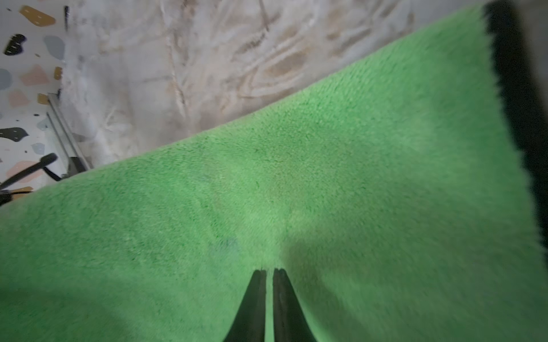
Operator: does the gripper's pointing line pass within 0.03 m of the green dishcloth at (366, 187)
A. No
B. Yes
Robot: A
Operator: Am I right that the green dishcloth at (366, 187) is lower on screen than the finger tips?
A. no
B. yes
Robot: A
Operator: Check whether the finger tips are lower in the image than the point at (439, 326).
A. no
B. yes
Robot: A
